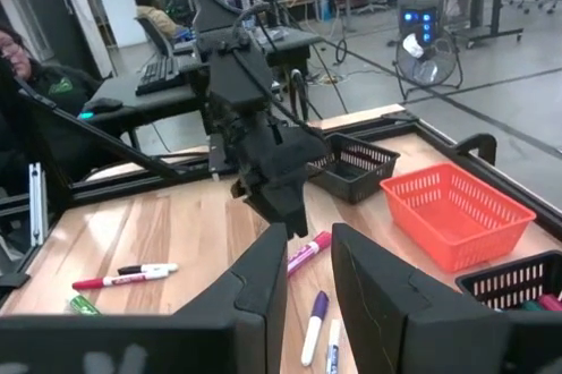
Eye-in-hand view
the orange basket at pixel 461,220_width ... 16.6 cm
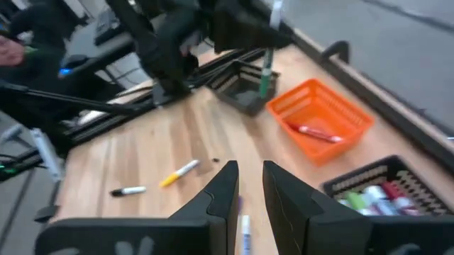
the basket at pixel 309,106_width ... 15.2 cm
